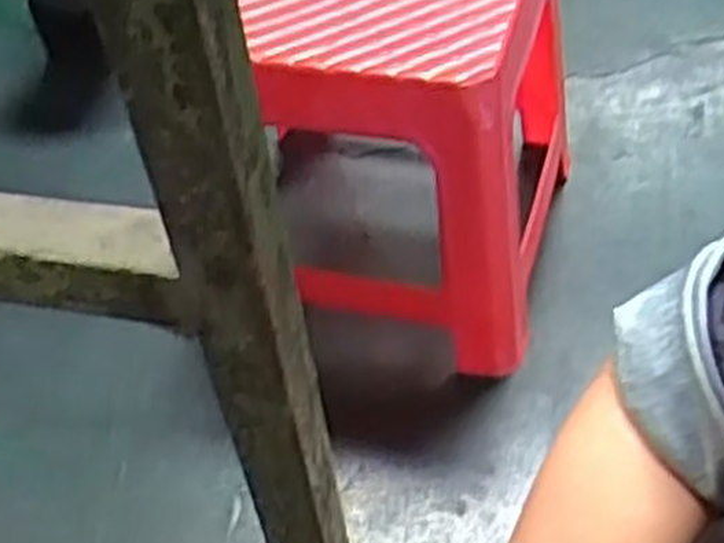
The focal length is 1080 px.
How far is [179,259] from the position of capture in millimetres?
351

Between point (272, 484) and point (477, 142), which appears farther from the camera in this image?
point (477, 142)

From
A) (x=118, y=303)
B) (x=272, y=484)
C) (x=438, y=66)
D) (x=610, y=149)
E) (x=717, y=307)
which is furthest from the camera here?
(x=610, y=149)

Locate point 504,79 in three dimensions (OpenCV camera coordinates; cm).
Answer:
(9.3, -12.5, 70.2)

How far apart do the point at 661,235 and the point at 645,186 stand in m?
0.076

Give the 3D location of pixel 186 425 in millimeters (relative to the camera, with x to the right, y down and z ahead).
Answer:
(-140, 123, 857)

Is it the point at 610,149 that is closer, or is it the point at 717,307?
the point at 717,307

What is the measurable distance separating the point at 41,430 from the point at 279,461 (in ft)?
1.595

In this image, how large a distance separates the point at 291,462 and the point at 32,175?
76.4 cm

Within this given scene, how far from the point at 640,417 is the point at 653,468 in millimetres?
18

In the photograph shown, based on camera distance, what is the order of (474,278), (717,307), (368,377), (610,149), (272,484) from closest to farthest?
(717,307)
(272,484)
(474,278)
(368,377)
(610,149)

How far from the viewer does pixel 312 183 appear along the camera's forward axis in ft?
3.312

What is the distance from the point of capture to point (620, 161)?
1032mm

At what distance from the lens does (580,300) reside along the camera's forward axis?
900 millimetres

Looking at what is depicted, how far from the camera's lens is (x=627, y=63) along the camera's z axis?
1.162 meters

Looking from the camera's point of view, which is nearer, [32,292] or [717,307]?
[717,307]

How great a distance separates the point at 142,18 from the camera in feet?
0.903

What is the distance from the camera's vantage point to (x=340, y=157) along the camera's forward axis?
40.59 inches

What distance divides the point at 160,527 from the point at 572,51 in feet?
2.267

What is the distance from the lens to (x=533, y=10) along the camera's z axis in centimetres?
76.6

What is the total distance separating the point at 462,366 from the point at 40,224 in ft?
1.672

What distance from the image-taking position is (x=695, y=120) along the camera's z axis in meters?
1.085

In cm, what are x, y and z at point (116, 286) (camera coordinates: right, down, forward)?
(-8.5, 0.5, 37.2)
